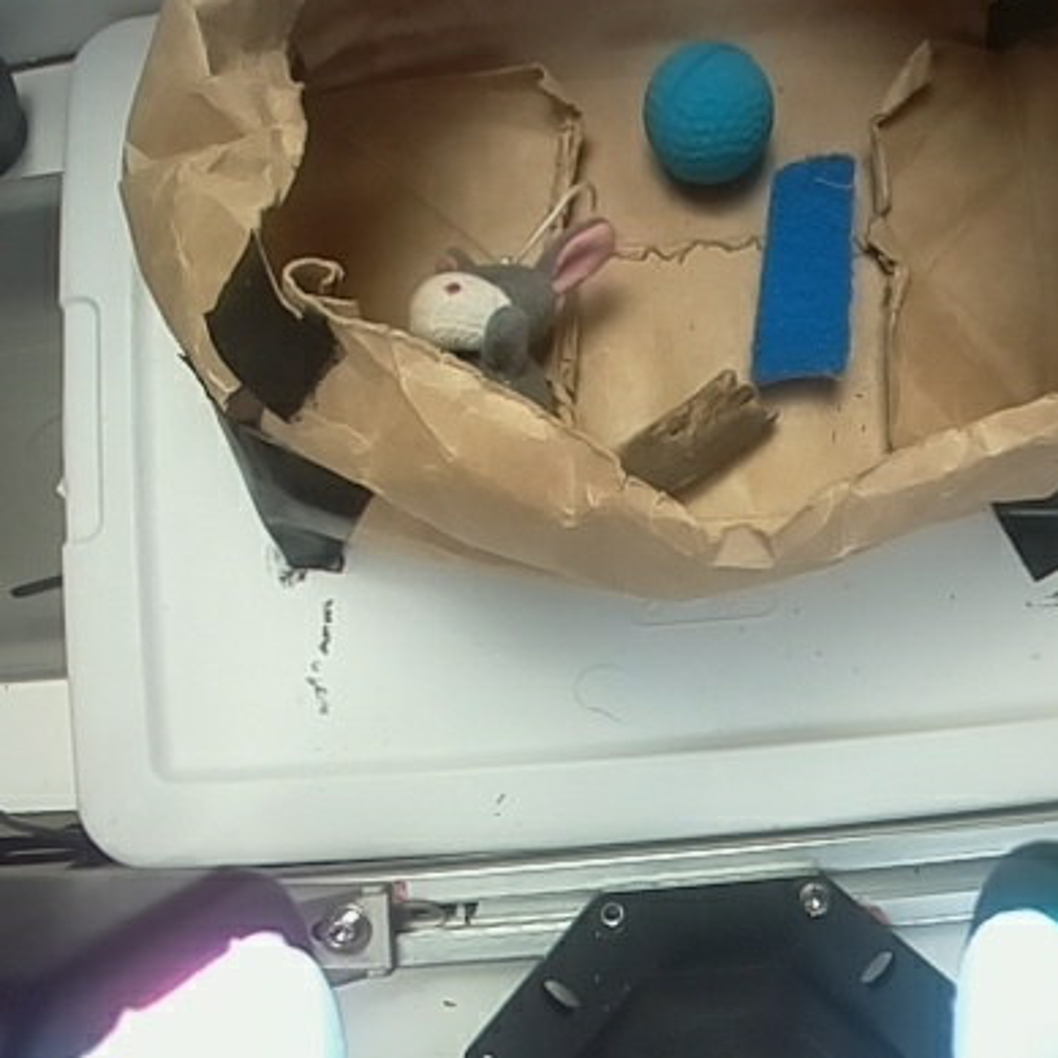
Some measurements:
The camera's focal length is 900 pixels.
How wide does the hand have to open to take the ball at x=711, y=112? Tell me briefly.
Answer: I'd estimate 4.0 cm.
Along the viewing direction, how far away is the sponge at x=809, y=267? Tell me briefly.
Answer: 27.1 cm or so.
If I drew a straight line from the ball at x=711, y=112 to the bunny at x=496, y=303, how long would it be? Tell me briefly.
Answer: Looks like 9.2 cm.
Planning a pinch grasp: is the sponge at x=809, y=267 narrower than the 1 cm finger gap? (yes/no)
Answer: No.
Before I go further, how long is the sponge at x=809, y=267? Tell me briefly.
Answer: 7.1 cm end to end.
